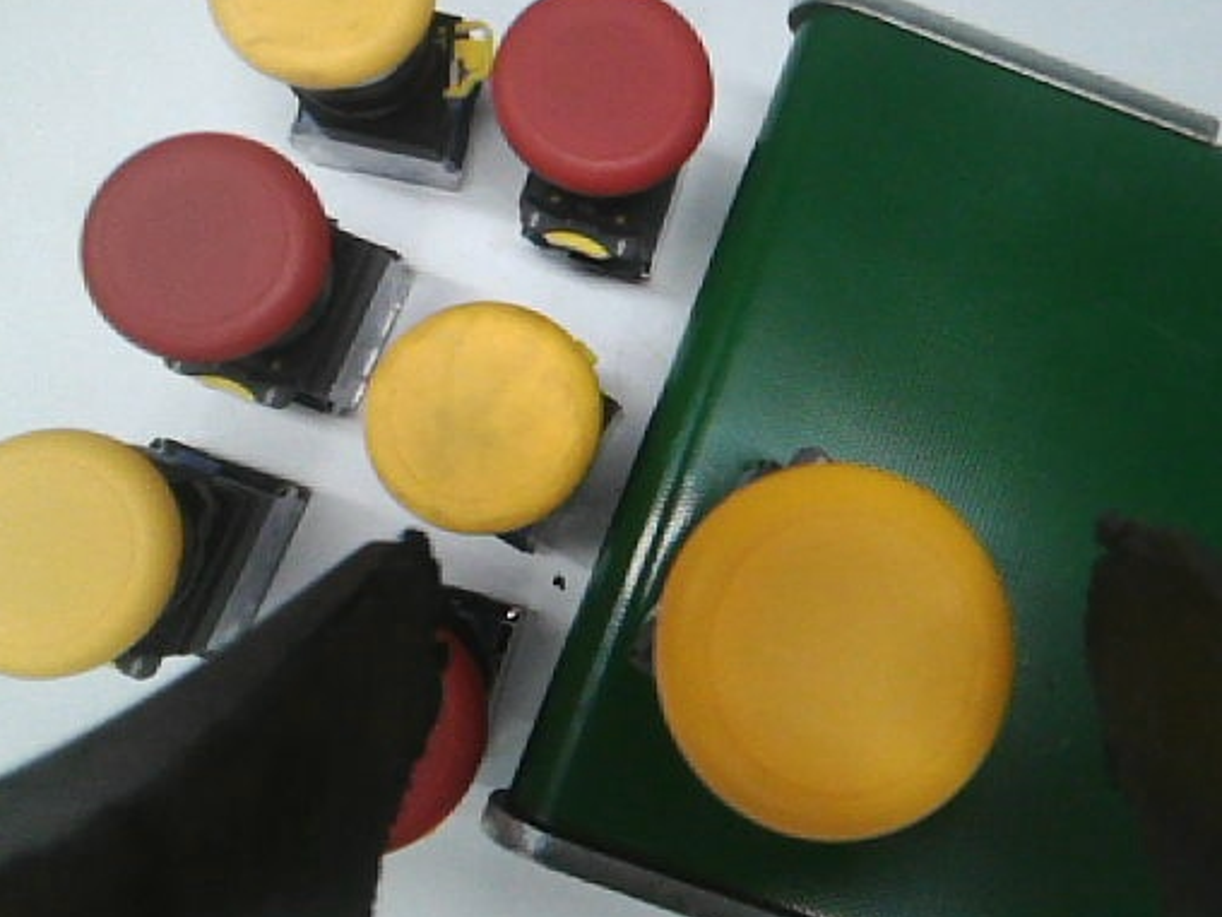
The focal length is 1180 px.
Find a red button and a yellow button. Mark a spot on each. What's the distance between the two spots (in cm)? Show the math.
Red button: at (203, 234), depth: about 19.3 cm
Yellow button: at (85, 513), depth: about 18.4 cm
Difference in the image plane: about 4.6 cm
Depth difference = 19.3 - 18.4 = 0.9 cm
Straight-line distance = sqrt(difference in the image plane^2 + depth difference^2) = sqrt(4.6^2 + 0.9^2) = 4.7 cm
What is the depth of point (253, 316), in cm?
19.2
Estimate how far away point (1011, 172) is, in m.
0.215
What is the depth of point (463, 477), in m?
0.190
